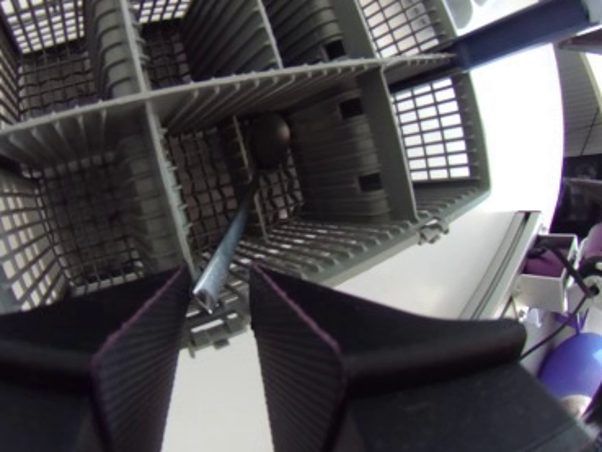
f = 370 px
How do pixel x=201, y=341 and pixel x=85, y=201 compare, which is closer to the camera?
Pixel x=201, y=341
the depth at pixel x=521, y=310, in cm?
37.6 centimetres
Depth reading at pixel x=70, y=186, in cm?
17.6 centimetres
Quick one: pixel x=377, y=180 nearer the lens than pixel x=2, y=7?
No
Tell me the distance from the viewpoint to pixel x=209, y=418. Report lengths in cm.
23.6 centimetres
need distance pixel x=2, y=7 to pixel x=209, y=418
Report lengths in cm.
27.7 centimetres
